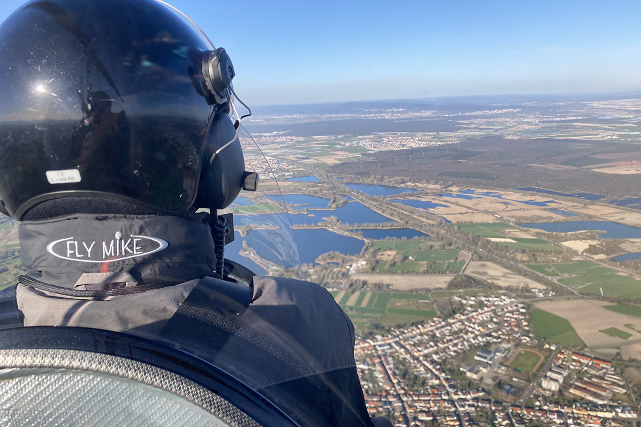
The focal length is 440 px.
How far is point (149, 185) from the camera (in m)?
0.47
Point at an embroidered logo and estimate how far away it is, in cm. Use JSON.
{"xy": [106, 248], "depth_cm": 43.9}
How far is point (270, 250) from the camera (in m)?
0.60
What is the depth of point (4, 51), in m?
0.46
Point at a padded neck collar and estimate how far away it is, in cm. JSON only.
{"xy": [116, 250], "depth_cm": 43.9}
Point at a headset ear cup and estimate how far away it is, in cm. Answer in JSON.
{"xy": [222, 166], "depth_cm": 50.6}
